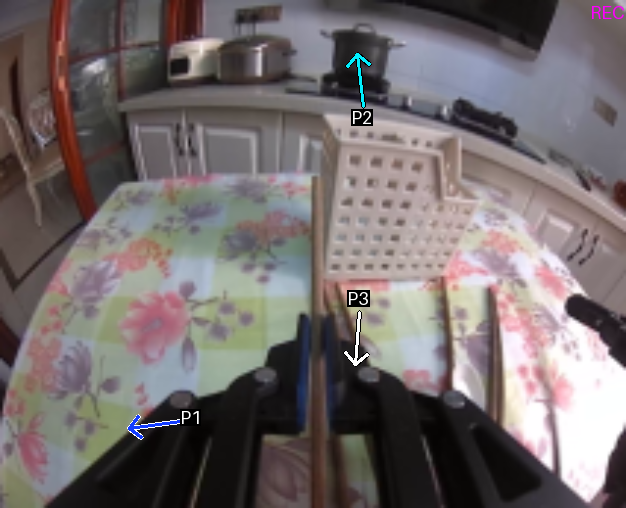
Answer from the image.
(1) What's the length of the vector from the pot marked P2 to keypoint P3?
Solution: 36.2in
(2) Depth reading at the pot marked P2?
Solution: 27.3in
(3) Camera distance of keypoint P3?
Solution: 3.1in
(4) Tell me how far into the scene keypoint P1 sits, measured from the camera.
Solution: 5.5in
